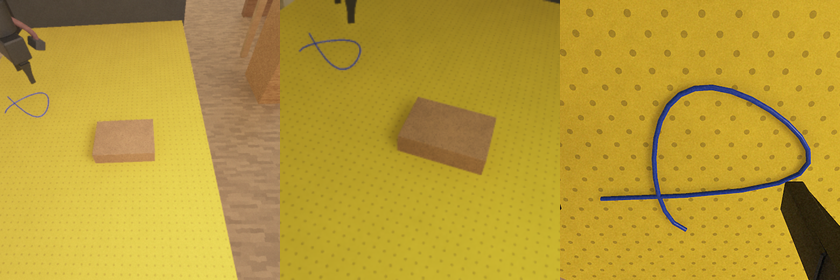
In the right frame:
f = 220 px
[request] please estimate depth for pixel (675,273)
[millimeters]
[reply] I'd say 240 millimeters.
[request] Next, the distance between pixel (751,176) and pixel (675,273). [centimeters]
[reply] Close to 14.6 centimeters.
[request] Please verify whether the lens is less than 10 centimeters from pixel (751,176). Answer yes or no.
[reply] no
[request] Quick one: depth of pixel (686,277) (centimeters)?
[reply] Estimated at 24.3 centimeters.
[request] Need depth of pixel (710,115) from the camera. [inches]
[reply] I'd say 6.2 inches.
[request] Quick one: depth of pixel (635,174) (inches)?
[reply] The depth is 7.2 inches.
